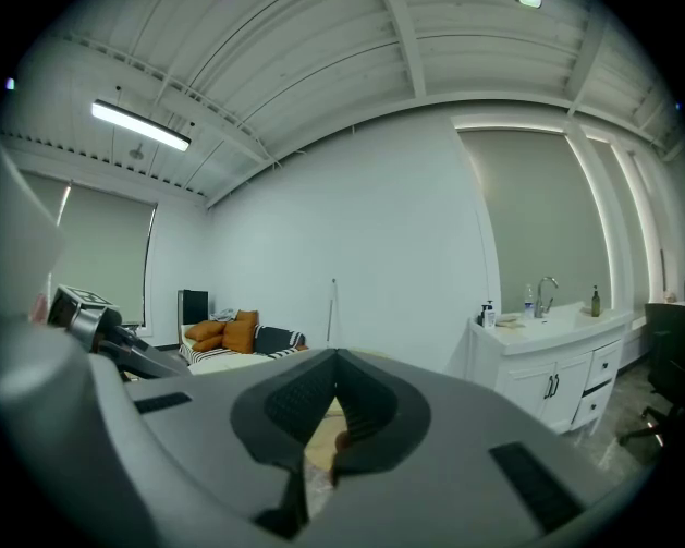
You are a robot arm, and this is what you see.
The z-distance from the camera to the surface at [309, 316] is 1.43 meters.
The camera is separated from the surface at [351, 221] by 1.32 meters.
Between the surface at [424, 232] and the surface at [316, 228], the nearer to the camera turns out to be the surface at [424, 232].
